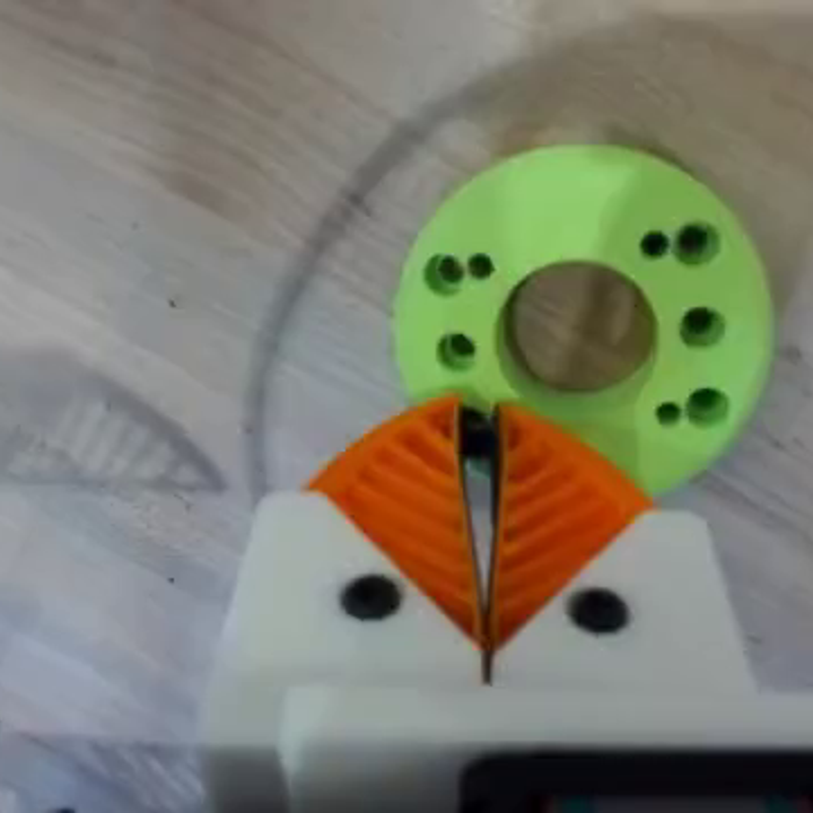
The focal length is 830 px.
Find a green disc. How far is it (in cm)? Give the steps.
Location: (572, 204)
Opposite edges: (421, 234), (766, 369)
Span in the image = √((766 - 421)² + (369 - 234)²) = 370 px
Actual span ≈ 8.3 cm
Distance = focal length · actual span / span in the image = 830 · 8.3 / 370 = 18.6 cm
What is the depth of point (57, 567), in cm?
26.4
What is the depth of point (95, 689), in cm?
27.6
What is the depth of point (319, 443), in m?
0.236
